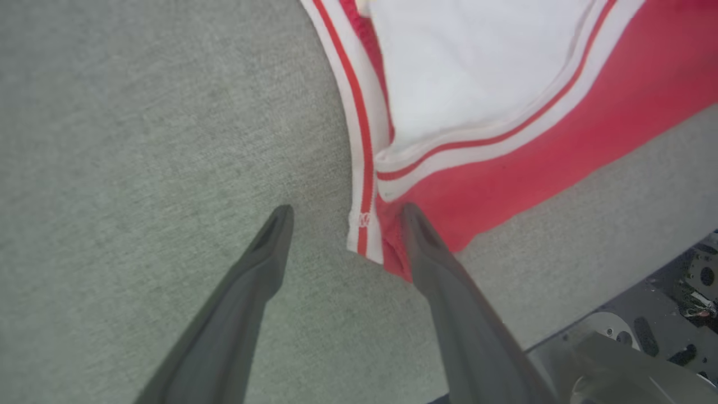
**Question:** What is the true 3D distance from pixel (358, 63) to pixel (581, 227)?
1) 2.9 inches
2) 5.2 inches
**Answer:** 2) 5.2 inches

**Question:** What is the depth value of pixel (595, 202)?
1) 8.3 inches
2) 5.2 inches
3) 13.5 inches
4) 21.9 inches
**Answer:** 2) 5.2 inches

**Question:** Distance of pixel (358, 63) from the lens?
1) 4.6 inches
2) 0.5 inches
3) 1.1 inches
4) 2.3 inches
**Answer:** 1) 4.6 inches

